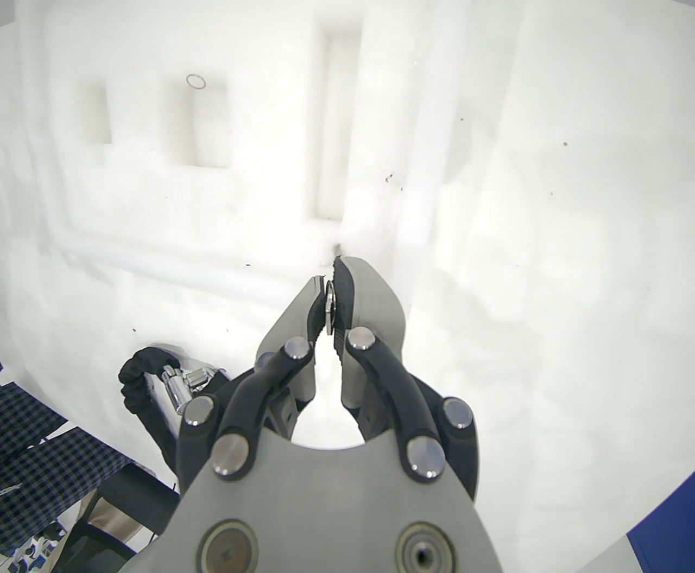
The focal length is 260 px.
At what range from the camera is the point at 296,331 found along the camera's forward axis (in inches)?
3.73

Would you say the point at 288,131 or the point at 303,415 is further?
the point at 303,415

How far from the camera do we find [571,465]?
0.18 m

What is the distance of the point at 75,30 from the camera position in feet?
0.49

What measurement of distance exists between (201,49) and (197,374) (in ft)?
0.86

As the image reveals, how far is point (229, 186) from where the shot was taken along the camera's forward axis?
159 millimetres

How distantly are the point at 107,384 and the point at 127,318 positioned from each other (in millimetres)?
151

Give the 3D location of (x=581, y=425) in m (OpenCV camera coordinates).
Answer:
(0.181, 0.113, 0.172)

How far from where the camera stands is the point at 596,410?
165 mm

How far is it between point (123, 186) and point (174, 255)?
0.211ft

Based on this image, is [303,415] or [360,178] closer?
[360,178]

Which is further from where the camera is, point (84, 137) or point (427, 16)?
point (84, 137)

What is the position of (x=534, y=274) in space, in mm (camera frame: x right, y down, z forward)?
(121, 1, 153)

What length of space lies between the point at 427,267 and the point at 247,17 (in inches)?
6.74

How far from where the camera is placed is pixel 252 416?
0.207 feet

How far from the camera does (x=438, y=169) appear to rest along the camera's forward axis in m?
0.12

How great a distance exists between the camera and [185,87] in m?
0.15

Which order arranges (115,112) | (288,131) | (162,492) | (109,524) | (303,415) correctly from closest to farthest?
(288,131), (115,112), (303,415), (162,492), (109,524)

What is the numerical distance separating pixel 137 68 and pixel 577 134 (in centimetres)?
25.7

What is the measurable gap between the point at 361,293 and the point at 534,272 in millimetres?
124

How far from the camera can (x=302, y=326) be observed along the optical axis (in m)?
0.10

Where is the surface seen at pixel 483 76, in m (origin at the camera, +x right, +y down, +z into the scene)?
(0.078, -0.104, 0.130)

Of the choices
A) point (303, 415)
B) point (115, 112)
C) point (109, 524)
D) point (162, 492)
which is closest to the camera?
point (115, 112)
